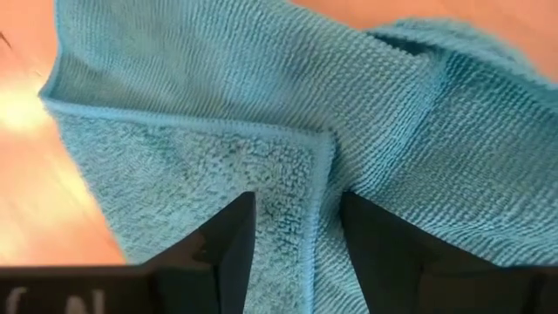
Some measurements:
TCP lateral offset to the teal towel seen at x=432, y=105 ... Right: 1.6 in
